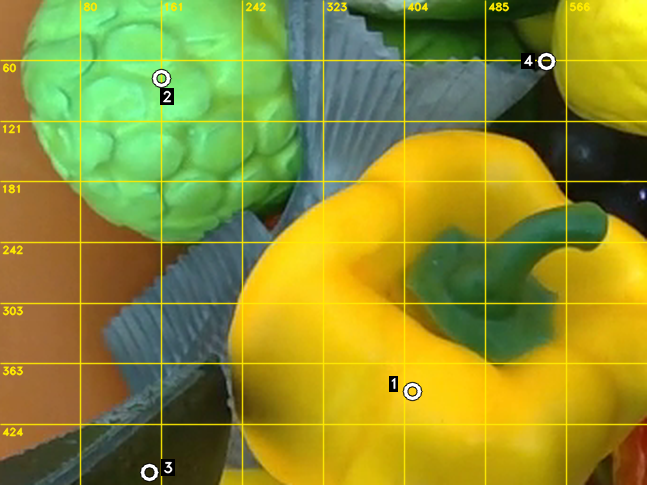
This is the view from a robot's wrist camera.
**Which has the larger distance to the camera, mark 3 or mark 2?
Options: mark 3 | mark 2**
mark 2

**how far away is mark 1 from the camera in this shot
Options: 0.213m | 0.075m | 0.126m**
0.126m

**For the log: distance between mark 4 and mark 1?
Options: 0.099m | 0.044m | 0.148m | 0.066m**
0.099m

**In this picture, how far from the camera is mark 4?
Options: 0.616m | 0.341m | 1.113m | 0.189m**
0.189m

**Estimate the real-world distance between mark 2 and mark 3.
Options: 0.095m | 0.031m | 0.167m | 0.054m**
0.095m

